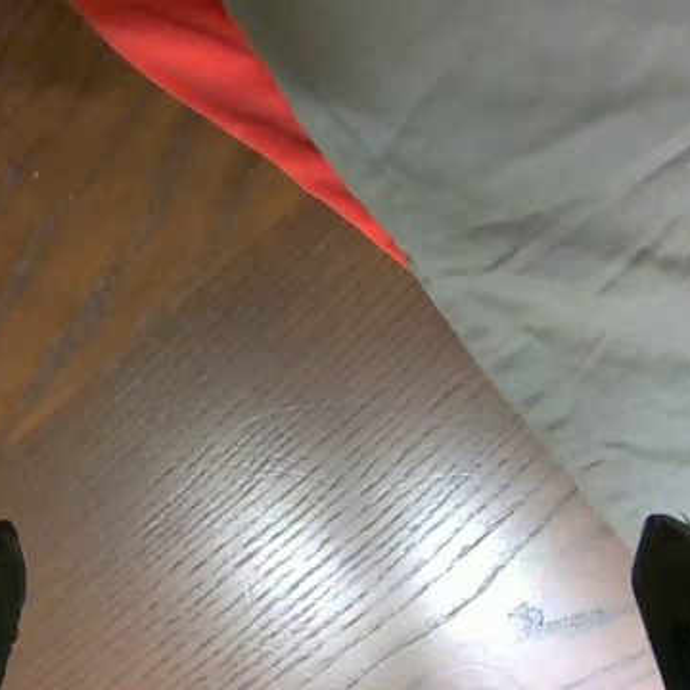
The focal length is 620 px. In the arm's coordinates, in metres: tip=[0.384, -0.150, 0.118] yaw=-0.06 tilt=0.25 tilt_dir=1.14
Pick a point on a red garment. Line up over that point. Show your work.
Red garment: at (179, 37)
Where the gripper would land: (292, 372)
Offset right in the image: about -0.033 m
Offset up in the image: about 0.105 m
Image right, in the arm's axes = (cos(yaw), sin(yaw)) = (cos(-0.06), sin(-0.06)) = (0.998, -0.060)
Image up, in the arm's axes = (-sin(yaw), cos(yaw)) = (0.060, 0.998)
Move = offset right * image right + offset up * image up = -0.033 * (0.998, -0.060) + 0.105 * (0.060, 0.998) = (-0.027, 0.107) m
Goal = tip + move = (0.384, -0.150) + (-0.027, 0.107) = (0.357, -0.043) m
Distance to move = sqrt((-0.027)^2 + 0.107^2) = 0.110 m
Already lined up (within 0.02 m)? 0.110 >= 0.02, so no
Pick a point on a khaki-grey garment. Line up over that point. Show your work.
Khaki-grey garment: at (643, 169)
Where the gripper would land: (292, 372)
Offset right in the image: about 0.109 m
Offset up in the image: about 0.069 m
Image right, in the arm's axes = (cos(yaw), sin(yaw)) = (cos(-0.06), sin(-0.06)) = (0.998, -0.060)
Image up, in the arm's axes = (-sin(yaw), cos(yaw)) = (0.060, 0.998)
Move = offset right * image right + offset up * image up = 0.109 * (0.998, -0.060) + 0.069 * (0.060, 0.998) = (0.113, 0.062) m
Goal = tip + move = (0.384, -0.150) + (0.113, 0.062) = (0.497, -0.088) m
Distance to move = sqrt(0.113^2 + 0.062^2) = 0.129 m
Already lined up (within 0.02 m)? 0.129 >= 0.02, so no
